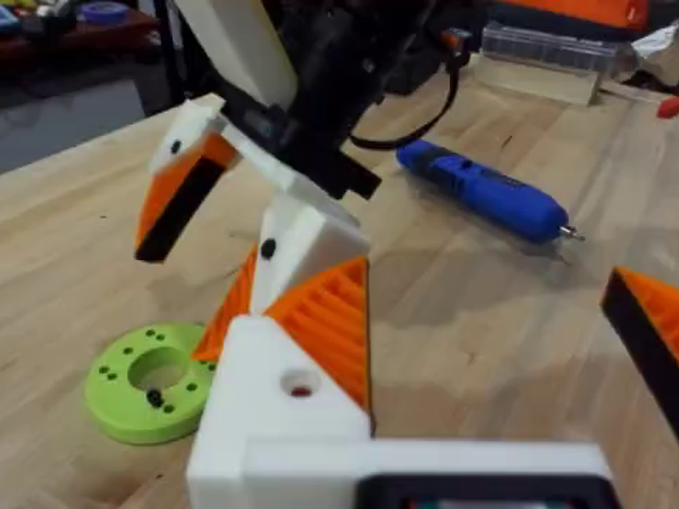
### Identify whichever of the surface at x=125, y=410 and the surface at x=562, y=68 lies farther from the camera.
the surface at x=562, y=68

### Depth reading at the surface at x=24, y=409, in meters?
0.34 m

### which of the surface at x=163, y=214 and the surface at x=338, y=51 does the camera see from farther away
the surface at x=163, y=214

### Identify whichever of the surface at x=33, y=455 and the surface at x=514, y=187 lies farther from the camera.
the surface at x=514, y=187

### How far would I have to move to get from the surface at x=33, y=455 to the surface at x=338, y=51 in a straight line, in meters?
0.29 m

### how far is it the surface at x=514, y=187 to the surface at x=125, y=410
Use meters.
0.38 m

